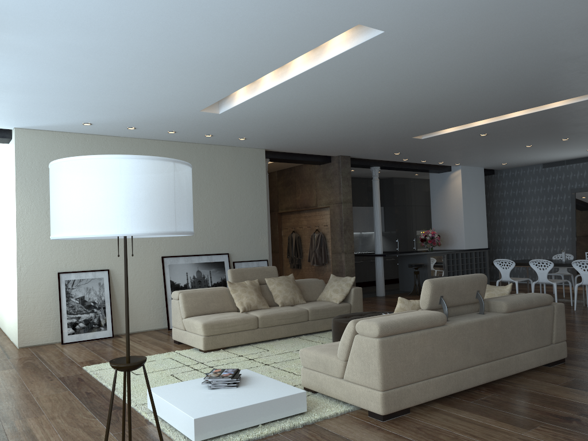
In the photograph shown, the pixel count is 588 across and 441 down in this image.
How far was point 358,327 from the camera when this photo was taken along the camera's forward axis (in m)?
3.80

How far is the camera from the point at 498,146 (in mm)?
9968

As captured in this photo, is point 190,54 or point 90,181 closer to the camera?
point 90,181

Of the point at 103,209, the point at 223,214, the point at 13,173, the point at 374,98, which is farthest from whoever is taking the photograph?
the point at 223,214

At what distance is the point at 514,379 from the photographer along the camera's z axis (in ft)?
14.9

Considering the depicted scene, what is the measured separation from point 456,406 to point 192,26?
140 inches

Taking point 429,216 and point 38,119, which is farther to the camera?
point 429,216

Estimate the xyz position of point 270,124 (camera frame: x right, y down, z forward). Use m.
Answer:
(-0.35, -1.38, 7.38)

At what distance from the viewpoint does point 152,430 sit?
3.60 meters

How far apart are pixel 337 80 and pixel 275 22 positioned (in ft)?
5.24

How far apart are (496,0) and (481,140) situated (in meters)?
5.92

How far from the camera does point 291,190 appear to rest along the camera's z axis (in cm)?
1171

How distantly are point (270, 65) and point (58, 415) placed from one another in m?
3.55

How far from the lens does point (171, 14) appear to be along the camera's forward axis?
12.2ft

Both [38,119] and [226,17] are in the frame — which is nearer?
[226,17]

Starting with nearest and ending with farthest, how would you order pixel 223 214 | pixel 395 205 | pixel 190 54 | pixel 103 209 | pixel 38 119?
pixel 103 209 < pixel 190 54 < pixel 38 119 < pixel 223 214 < pixel 395 205

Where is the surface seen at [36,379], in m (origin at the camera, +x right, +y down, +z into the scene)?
(-2.62, 1.61, 5.18)

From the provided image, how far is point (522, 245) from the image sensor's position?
13142 millimetres

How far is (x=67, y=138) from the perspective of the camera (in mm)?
7345

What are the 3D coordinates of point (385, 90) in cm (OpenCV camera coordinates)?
(105, -150, 587)

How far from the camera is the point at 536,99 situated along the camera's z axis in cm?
649

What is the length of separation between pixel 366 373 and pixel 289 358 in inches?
79.7

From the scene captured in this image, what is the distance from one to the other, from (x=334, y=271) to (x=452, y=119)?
422 centimetres
